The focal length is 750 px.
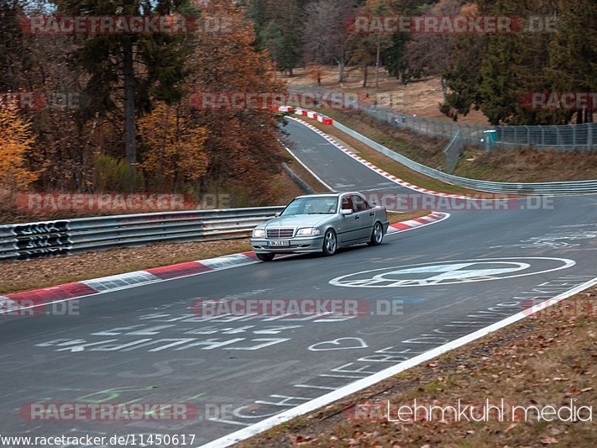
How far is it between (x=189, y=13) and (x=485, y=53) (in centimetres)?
3524

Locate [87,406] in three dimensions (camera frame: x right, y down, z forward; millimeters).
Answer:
(-1721, 1487, 6157)

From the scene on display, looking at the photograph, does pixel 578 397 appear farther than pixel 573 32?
No

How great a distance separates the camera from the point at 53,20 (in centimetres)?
2956

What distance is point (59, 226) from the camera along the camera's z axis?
698 inches

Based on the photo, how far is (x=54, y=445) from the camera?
5247mm

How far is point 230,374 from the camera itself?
23.2 ft

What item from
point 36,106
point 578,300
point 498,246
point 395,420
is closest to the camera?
point 395,420

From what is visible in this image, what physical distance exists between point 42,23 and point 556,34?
124 ft

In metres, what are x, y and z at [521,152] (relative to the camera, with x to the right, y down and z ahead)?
(16.17, -5.19, 54.87)

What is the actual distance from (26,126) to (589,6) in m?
39.1

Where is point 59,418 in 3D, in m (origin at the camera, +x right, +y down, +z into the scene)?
(-1.87, 1.51, 5.89)

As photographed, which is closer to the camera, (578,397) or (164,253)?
(578,397)

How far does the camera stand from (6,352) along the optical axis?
863cm

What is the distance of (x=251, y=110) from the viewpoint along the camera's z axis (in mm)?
40152

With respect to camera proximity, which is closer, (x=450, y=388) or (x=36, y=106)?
(x=450, y=388)

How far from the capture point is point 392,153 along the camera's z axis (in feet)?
217

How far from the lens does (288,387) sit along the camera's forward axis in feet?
21.6

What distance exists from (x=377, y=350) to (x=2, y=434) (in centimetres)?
382

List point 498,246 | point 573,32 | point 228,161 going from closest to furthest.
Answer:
point 498,246 → point 228,161 → point 573,32

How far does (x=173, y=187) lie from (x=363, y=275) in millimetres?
21739

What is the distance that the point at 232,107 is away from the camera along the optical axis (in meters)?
38.3

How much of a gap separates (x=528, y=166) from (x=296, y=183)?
1675cm
